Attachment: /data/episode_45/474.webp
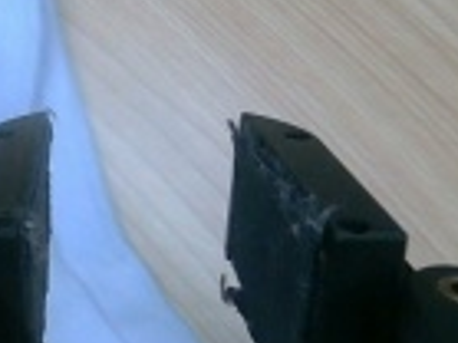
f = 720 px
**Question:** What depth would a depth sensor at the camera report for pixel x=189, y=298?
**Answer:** 0.180 m from the camera.

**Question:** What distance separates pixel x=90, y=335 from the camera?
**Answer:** It's roughly 0.167 m from the lens.

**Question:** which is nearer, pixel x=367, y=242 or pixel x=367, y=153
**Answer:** Pixel x=367, y=242 is nearer the lens.

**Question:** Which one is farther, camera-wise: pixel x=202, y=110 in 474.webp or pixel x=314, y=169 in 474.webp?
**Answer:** Pixel x=202, y=110 in 474.webp is deeper.

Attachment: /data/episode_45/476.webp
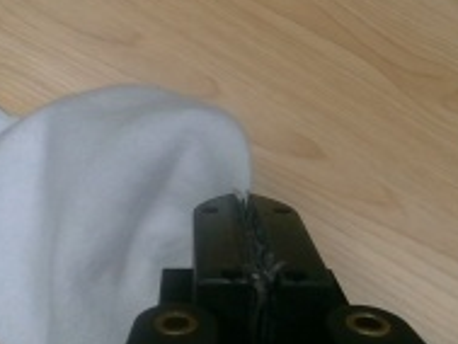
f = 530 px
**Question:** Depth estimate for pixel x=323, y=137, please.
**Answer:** About 0.226 m.

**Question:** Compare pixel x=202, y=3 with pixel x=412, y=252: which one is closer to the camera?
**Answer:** Pixel x=412, y=252 is nearer.

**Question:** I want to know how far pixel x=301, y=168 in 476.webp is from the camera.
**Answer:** Roughly 0.219 m from the viewpoint.

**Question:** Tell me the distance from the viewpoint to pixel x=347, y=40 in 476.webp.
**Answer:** It's roughly 0.247 m from the lens.

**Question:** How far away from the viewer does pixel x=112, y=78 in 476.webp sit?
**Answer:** Roughly 0.223 m.

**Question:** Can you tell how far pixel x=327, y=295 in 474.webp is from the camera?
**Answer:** It's 0.078 m away.

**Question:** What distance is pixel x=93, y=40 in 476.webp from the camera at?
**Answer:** Looks like 0.229 m.

